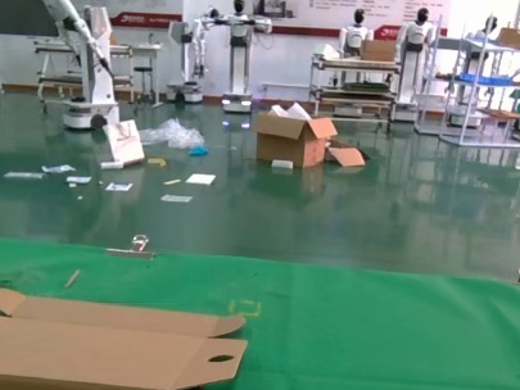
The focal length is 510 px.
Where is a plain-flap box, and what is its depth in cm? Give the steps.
Position in the image: (297, 141)
Edges: (257, 138), (325, 143)
Size in pixels = √((325 − 257)² + (143 − 138)²) = 68 px
Actual size ≈ 55.6 cm
Depth = focal length × actual size / size in pixels = 510 × 55.6 / 68 = 417.0 cm
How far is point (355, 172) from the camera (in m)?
4.014
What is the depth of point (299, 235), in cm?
287.5
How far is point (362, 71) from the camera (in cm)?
524.3
